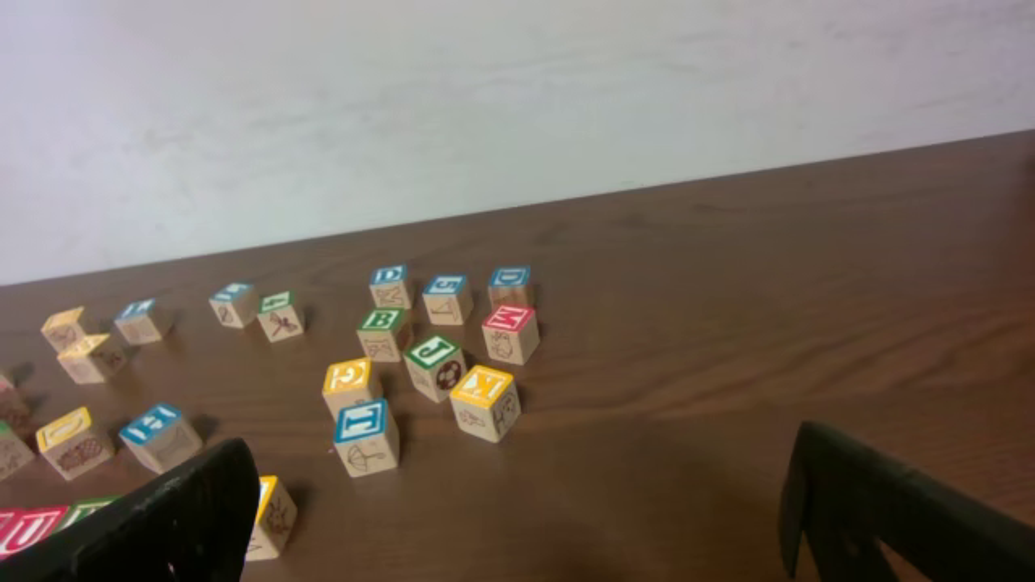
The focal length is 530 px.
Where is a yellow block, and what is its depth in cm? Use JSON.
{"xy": [479, 388], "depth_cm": 31.7}
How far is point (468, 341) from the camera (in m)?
0.411
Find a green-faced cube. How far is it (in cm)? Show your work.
Position in the image: (437, 366)
Opposite edges: (415, 383), (462, 351)
Size in the image = √((462 − 415)² + (383 − 351)²) = 57 px
Actual size ≈ 3.9 cm
Distance = focal length × actual size ÷ size in the image = 530 × 3.9 ÷ 57 = 36.3 cm
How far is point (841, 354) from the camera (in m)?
0.334
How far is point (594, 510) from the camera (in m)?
0.270
